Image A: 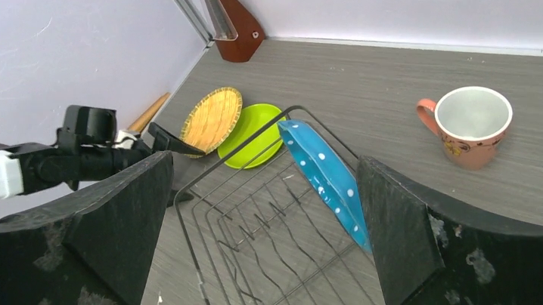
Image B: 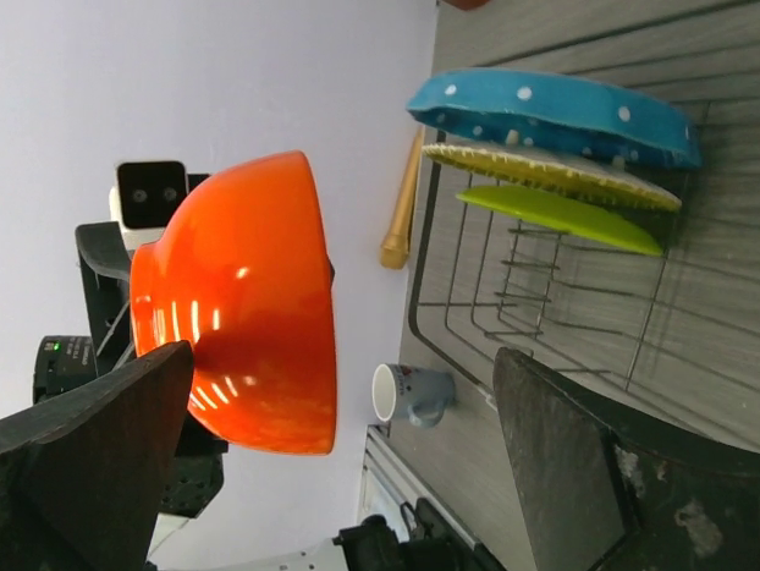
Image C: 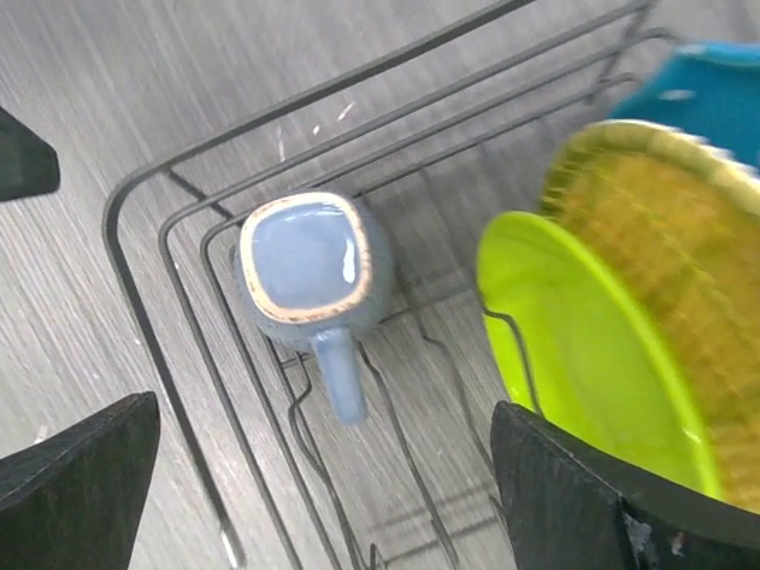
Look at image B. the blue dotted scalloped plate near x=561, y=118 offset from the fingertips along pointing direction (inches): 7
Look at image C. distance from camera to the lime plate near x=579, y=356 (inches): 9
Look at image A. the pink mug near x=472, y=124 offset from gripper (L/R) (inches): right: 11
